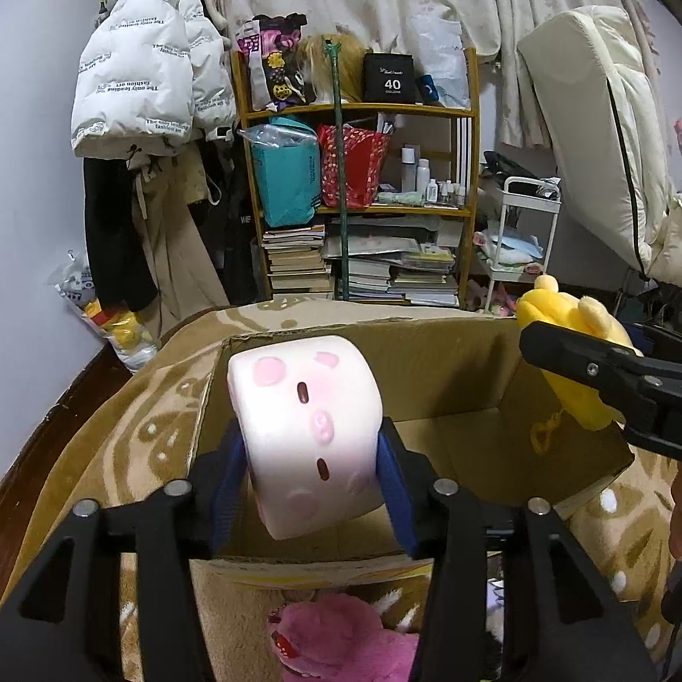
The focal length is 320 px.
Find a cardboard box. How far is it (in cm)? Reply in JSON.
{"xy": [447, 368], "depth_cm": 23.8}
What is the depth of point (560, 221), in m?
1.02
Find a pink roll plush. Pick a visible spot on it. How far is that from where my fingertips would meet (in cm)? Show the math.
Where the fingertips would meet: at (310, 427), depth ≈ 13.1 cm
Pink roll plush: at (305, 420), depth ≈ 10.0 cm
Ahead = object depth - fingertip depth = 10.0 - 13.1 = -3.1 cm
Right of the fingertips ≈ -0.1 cm
Down from the fingertips ≈ -1.0 cm
Total distance = √(ahead² + right² + down²) = √((-3.1)² + (-0.1)² + (-1.0)²) = 3.3 cm
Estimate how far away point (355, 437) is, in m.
0.10
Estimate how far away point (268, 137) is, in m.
0.76
